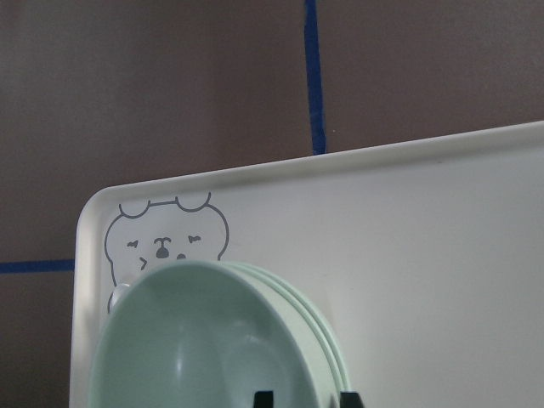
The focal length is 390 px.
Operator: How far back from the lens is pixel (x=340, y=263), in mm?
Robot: Roughly 244mm.
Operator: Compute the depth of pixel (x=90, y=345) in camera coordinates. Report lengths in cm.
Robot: Close to 30.4cm.
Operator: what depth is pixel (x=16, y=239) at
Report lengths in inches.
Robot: 14.2in.
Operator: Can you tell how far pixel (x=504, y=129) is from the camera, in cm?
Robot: That's 21.9cm.
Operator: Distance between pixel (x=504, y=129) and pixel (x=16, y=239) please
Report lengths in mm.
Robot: Somewhere around 398mm.
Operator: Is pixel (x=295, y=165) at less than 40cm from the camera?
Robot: yes
